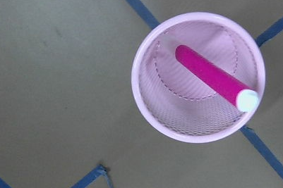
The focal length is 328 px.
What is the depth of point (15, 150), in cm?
34.4
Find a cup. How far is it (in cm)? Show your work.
Position in the image: (173, 124)
Edges: (131, 77), (265, 77)
Span in the image = 265 − 131 = 134 px
Real span ≈ 9.1 cm
Depth = focal length × real span / span in the image = 328 × 9.1 / 134 = 22.3 cm
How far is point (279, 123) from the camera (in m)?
0.333
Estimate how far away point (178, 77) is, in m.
0.315
